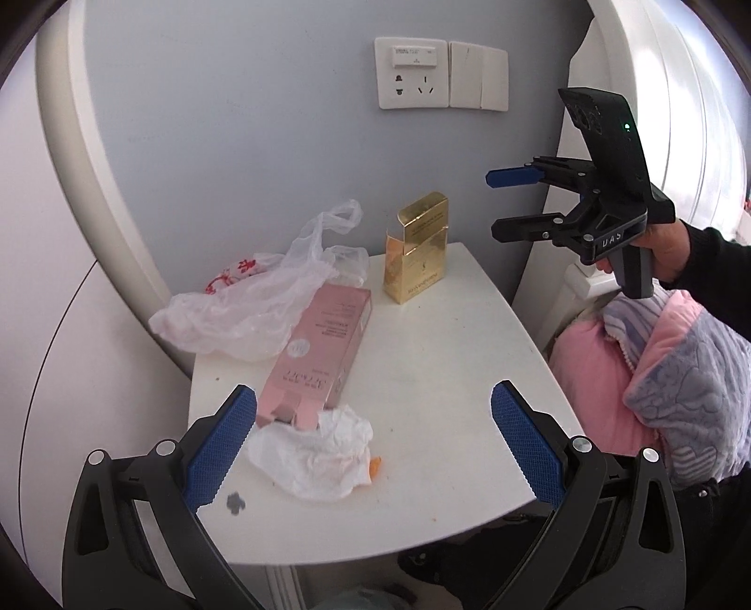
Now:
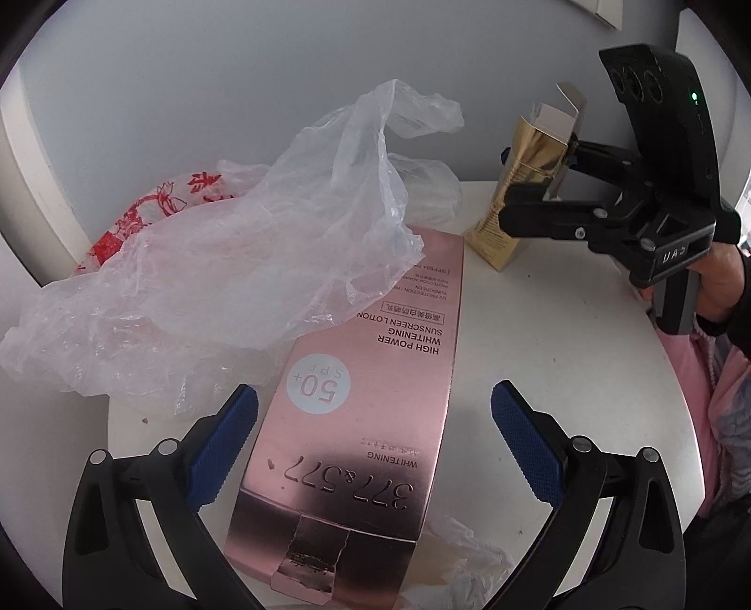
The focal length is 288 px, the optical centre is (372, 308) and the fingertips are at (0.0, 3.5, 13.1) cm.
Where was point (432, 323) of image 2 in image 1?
[344, 327]
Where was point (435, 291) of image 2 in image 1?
[350, 316]
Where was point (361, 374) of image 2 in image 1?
[315, 345]
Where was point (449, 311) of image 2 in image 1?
[352, 322]
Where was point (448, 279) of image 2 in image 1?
[354, 309]
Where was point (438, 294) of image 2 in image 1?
[351, 317]
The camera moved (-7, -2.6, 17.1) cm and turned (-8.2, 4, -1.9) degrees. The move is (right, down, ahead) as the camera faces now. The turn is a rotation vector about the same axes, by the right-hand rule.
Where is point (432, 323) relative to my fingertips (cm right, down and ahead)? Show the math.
Match in image 1: (344, 327)
Lens distortion: small
With the camera's turn undone = (344, 327) rotated by (8.2, -4, 1.9) degrees = (324, 284)
Parallax in x = 324 - 432 = -108 px
Pixels from centre = 324 - 372 = -48 px
Depth = (focal length * move right - pixels from centre * move ahead) / parallax = (288 * (-7) - (-48) * 17.1) / (-108) = (-2016 - (-820.8)) / (-108) = -1195.2 / (-108) = 11.1 cm
Right of the camera = (x - centre x) * depth / focal length = (432 - 372) * 11.1 / 288 = 2.3 cm
Down from the camera = (y - centre y) * depth / focal length = (323 - 308) * 11.1 / 288 = 0.6 cm
From the fingertips = (right, down, depth) - fingertips = (2.3, 0.6, 11.1) - (0.0, 3.5, 13.1) = (2.3, -2.9, -2.0) cm
Between the fingers? no
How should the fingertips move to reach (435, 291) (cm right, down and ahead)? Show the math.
Match in image 1: (350, 316)
Lens distortion: small
With the camera's turn undone = (350, 316) rotated by (8.2, -4, 1.9) degrees = (330, 273)
Parallax in x = 330 - 435 = -105 px
Pixels from centre = 330 - 372 = -42 px
Depth = (focal length * move right - pixels from centre * move ahead) / parallax = (288 * (-7) - (-42) * 17.1) / (-105) = (-2016 - (-718.2)) / (-105) = -1297.8 / (-105) = 12.4 cm
Right of the camera = (x - centre x) * depth / focal length = (435 - 372) * 12.4 / 288 = 2.7 cm
Down from the camera = (y - centre y) * depth / focal length = (291 - 308) * 12.4 / 288 = -0.7 cm
From the fingertips = (right, down, depth) - fingertips = (2.7, -0.7, 12.4) - (0.0, 3.5, 13.1) = (2.7, -4.2, -0.7) cm
Between the fingers? no
